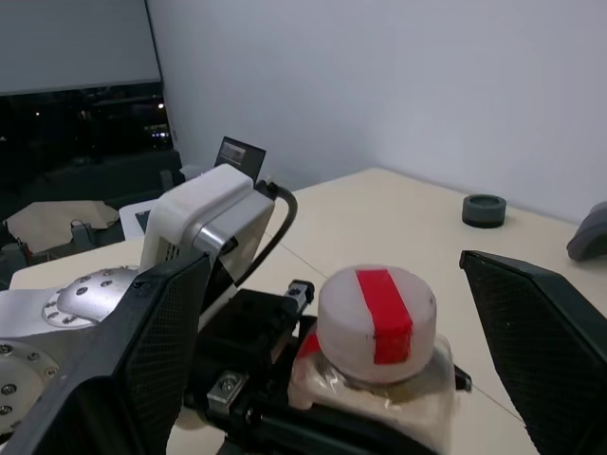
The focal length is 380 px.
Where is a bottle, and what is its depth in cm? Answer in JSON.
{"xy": [374, 360], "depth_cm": 9.9}
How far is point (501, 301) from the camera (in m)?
0.084
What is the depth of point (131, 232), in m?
0.848
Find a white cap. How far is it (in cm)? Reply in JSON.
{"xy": [376, 331], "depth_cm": 9.5}
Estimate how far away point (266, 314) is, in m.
0.156
